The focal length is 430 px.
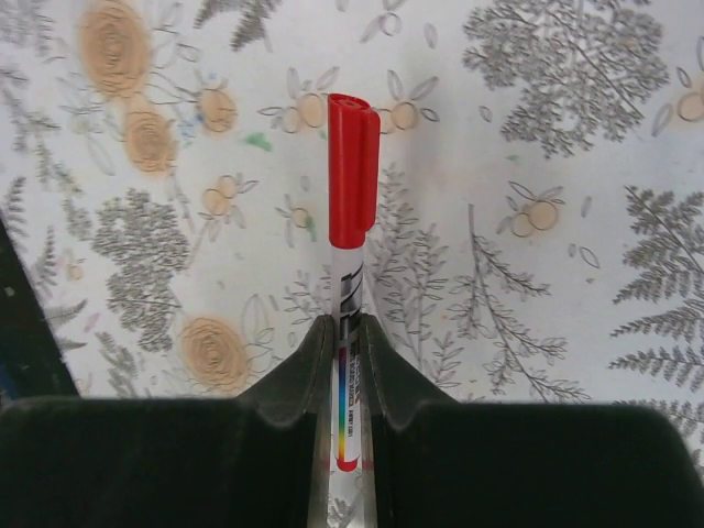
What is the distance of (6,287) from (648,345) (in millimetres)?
332

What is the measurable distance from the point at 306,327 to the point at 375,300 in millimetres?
36

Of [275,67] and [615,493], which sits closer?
[615,493]

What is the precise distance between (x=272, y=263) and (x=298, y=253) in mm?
14

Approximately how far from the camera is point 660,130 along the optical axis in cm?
13.5

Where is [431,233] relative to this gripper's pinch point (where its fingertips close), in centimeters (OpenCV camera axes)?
(3.2, -3.3, 1.7)

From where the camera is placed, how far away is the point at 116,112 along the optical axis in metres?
0.197

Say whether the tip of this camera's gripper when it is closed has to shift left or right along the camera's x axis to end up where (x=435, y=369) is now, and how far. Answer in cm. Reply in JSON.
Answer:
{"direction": "right", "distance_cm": 3.6}

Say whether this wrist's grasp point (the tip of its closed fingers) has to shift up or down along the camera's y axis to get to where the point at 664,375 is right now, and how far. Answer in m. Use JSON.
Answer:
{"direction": "down", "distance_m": 0.019}

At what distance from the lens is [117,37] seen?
0.186 m

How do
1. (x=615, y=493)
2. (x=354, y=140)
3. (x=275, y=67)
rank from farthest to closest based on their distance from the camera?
(x=275, y=67) > (x=354, y=140) > (x=615, y=493)

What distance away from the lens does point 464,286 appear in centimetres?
16.8

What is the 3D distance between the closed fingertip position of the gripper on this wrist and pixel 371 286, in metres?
0.034

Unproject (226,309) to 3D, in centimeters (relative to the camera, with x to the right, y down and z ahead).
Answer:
(-6.1, 2.0, 20.7)

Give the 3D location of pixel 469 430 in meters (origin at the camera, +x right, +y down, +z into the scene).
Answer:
(0.009, 0.012, 0.033)

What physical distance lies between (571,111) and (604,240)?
45mm

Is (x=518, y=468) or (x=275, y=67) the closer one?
(x=518, y=468)

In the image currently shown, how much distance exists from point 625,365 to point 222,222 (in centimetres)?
17.2

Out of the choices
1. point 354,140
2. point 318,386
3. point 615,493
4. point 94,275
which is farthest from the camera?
point 94,275

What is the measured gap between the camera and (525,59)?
0.141 meters

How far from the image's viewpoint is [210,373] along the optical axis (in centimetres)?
22.1

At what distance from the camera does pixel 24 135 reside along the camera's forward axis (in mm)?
218

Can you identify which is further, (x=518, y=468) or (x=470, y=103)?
(x=470, y=103)

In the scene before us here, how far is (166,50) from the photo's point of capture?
180 millimetres

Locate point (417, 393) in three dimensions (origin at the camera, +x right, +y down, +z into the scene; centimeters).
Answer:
(1.2, 2.4, 8.3)

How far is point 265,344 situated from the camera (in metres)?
0.205
